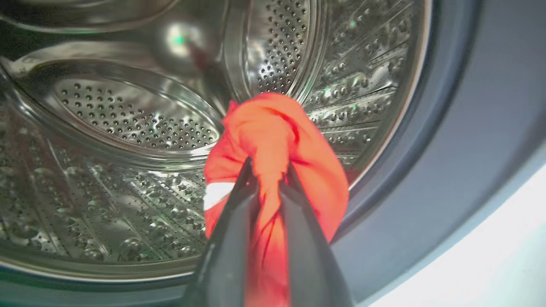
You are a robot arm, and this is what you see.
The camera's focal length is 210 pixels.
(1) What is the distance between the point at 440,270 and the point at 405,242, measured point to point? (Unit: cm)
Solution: 8.0 centimeters
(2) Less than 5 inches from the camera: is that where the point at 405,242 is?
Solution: No
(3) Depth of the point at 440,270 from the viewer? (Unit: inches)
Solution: 8.1 inches
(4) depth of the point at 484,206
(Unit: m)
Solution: 0.137 meters
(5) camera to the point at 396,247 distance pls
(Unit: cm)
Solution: 18.0 centimeters
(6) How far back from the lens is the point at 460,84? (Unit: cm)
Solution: 14.5 centimeters
